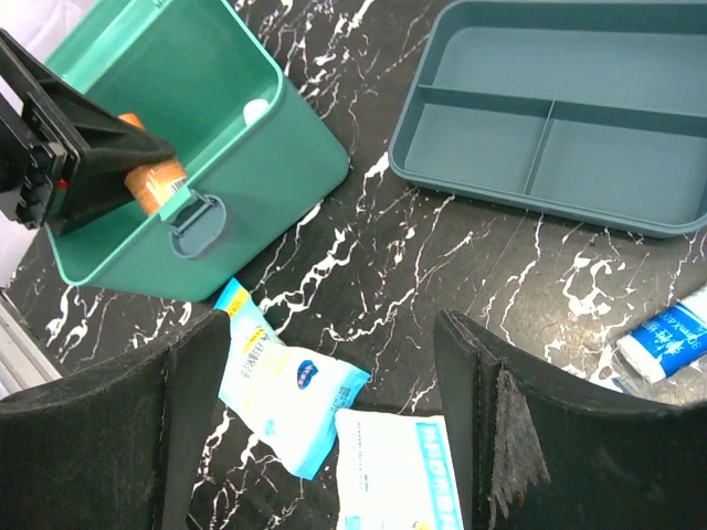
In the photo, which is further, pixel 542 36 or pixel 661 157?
pixel 542 36

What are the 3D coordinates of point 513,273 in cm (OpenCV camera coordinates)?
(11.4, 0.3, 31.1)

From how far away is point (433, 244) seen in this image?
1.112 ft

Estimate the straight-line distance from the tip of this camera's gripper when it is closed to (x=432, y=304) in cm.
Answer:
19.2

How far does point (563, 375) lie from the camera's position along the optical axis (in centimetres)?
8.7

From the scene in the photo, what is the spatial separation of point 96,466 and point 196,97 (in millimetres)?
402

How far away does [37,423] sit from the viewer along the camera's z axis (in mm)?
55

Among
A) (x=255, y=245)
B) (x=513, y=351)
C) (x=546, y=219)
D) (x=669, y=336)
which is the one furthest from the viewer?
(x=255, y=245)

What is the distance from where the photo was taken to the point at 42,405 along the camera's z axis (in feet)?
0.211

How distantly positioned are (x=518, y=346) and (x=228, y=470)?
0.259 meters

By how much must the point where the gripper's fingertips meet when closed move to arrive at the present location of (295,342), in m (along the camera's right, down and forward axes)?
(-0.041, 0.045, 0.218)

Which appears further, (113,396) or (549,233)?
(549,233)

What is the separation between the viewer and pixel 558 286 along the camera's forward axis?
297 mm

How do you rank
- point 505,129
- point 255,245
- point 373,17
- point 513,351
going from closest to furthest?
1. point 513,351
2. point 505,129
3. point 255,245
4. point 373,17

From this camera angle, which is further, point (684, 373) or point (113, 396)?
point (684, 373)

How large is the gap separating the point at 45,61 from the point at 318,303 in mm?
401

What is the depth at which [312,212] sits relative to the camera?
1.274 ft

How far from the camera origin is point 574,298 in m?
0.292

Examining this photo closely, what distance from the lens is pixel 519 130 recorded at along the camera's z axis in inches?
12.94

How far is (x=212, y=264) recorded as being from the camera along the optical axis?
366 millimetres

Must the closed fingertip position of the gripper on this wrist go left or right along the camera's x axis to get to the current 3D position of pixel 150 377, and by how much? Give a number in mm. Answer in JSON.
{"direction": "left", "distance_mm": 33}

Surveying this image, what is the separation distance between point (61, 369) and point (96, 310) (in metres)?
0.078

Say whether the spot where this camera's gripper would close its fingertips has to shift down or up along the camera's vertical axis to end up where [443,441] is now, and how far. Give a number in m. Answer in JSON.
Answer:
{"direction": "down", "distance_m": 0.097}

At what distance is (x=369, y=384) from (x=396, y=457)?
58 millimetres

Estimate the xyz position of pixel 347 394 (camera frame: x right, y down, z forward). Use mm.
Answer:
(-5, 96, 332)

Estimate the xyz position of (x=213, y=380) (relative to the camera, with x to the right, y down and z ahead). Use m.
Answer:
(-0.042, 0.033, 0.129)

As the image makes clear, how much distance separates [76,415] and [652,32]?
398 millimetres
